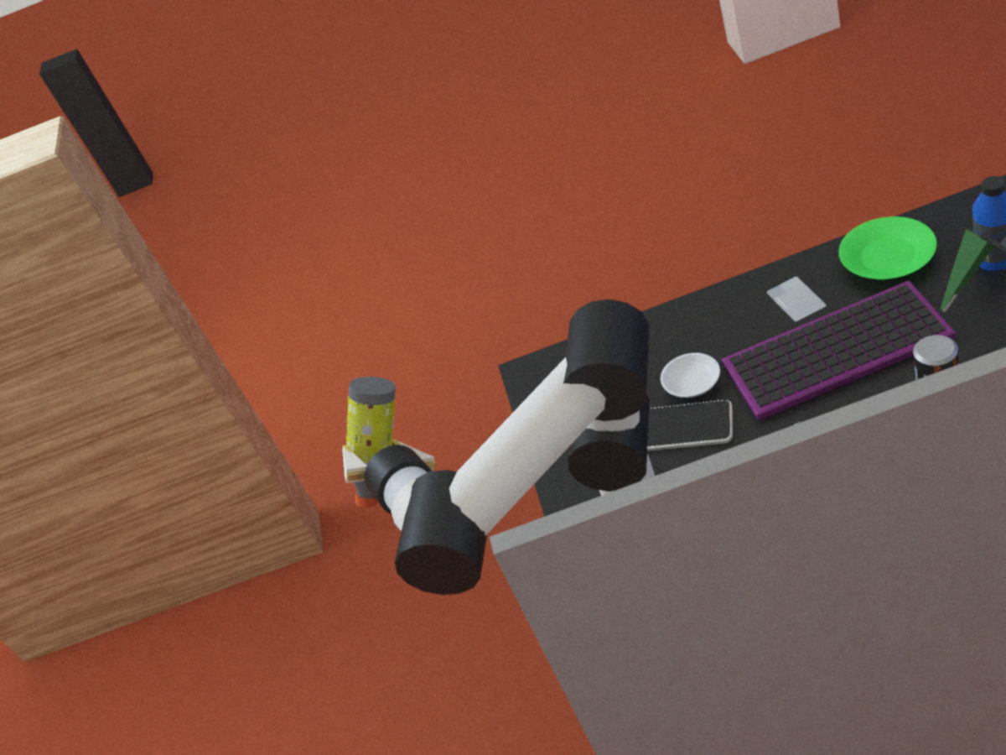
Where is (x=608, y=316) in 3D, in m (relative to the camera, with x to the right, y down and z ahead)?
(0.123, -0.071, 1.420)

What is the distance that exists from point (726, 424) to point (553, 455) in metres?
0.402

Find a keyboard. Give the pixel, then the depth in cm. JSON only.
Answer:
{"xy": [834, 349], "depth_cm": 173.5}

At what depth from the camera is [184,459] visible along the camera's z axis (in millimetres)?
2410

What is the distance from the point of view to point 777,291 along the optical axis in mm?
1876

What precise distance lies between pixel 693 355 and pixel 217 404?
0.993m

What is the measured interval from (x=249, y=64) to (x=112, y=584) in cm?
248.0

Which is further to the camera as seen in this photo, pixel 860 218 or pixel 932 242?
pixel 860 218

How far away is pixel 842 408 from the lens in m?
1.032

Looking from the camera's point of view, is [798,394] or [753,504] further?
[798,394]

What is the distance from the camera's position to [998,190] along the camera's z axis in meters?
1.687

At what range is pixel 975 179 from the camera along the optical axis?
9.438 feet

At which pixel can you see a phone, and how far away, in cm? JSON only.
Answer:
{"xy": [690, 425], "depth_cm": 172.8}

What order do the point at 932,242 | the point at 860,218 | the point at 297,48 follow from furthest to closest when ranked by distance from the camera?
the point at 297,48, the point at 860,218, the point at 932,242

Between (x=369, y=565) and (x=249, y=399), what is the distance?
2.366 ft

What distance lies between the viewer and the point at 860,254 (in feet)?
6.142

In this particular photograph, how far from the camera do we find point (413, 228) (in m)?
3.431

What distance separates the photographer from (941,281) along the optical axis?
5.868 ft

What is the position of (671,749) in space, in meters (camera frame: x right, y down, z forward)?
(0.182, 0.400, 1.301)
